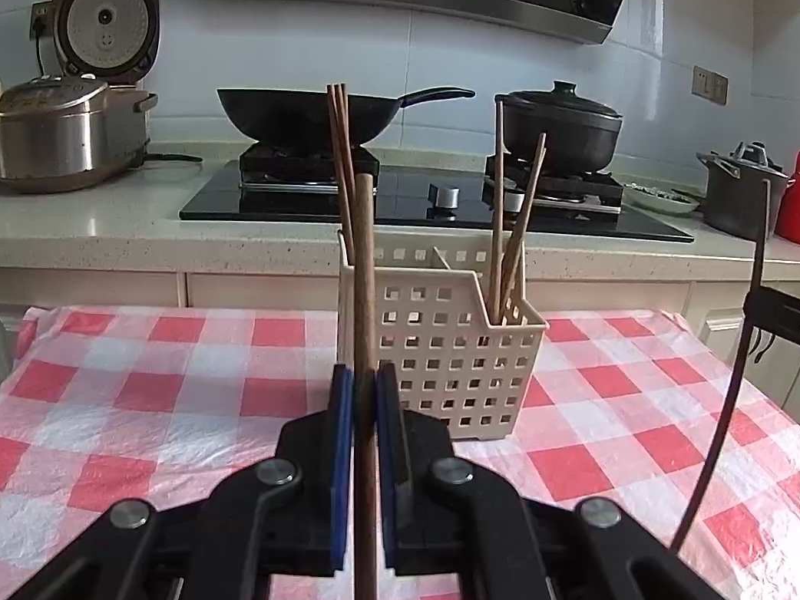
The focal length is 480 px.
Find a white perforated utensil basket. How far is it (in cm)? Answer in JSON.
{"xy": [463, 370], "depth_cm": 32.6}
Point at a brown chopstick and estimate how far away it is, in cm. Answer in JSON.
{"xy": [530, 189], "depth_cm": 37.0}
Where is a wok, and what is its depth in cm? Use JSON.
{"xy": [288, 120], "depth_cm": 67.3}
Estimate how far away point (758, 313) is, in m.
0.161
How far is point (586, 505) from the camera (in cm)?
6.7
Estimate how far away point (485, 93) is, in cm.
107.0
